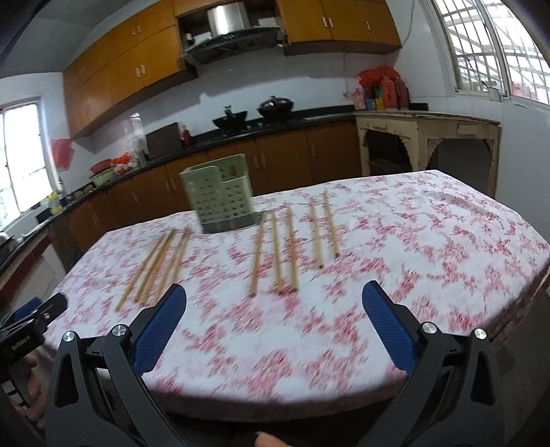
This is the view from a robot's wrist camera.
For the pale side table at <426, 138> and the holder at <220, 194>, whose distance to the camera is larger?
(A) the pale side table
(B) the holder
A
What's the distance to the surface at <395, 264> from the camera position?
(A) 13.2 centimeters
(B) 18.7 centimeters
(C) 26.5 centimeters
C
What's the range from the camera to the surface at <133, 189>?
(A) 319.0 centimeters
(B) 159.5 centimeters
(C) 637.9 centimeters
B
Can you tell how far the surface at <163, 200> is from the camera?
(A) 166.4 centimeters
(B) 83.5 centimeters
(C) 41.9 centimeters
A
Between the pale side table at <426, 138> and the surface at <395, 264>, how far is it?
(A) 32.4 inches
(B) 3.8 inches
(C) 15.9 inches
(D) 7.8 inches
A
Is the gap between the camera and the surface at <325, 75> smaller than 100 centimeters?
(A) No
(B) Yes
A
